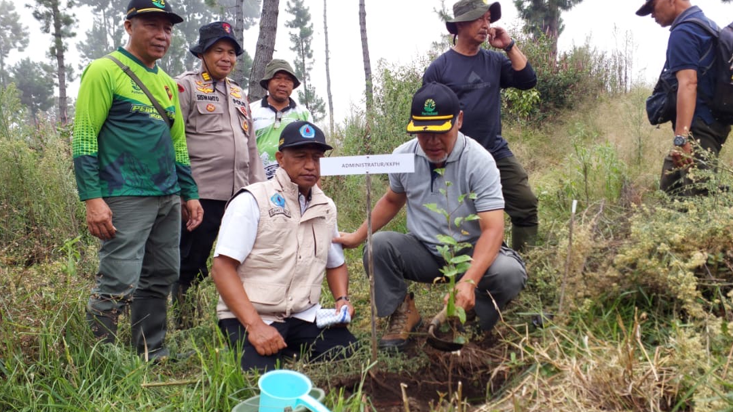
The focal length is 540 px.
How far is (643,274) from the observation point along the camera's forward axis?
267 cm

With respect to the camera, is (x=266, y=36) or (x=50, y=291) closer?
(x=50, y=291)

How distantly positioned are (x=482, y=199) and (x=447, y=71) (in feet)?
3.84

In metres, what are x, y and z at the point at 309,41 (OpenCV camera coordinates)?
(-4.04, -11.68, 38.27)

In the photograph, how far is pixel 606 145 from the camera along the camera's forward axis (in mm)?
4757

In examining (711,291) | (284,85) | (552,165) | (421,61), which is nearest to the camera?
(711,291)

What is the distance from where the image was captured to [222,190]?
142 inches

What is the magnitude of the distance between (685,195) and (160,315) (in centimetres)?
332

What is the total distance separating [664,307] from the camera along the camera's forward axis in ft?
8.72

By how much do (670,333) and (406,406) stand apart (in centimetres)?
125

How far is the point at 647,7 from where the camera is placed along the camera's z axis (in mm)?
3353

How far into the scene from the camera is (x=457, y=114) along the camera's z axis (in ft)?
9.42

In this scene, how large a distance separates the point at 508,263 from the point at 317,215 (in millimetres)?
1059

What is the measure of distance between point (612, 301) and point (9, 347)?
113 inches

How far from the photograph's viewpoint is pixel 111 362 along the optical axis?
257cm

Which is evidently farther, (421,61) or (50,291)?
(421,61)

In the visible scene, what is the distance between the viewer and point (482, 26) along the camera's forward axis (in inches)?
138

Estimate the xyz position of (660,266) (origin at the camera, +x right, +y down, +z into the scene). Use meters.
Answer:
(1.41, 0.29, 2.50)

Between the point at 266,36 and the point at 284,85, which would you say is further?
the point at 266,36

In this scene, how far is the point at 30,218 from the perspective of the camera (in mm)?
5127

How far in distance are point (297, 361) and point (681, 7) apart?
3.13 meters

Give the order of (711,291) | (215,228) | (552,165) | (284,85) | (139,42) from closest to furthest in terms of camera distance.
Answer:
(711,291), (139,42), (215,228), (284,85), (552,165)

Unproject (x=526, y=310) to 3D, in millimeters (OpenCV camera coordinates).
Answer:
(910, 592, 3000)
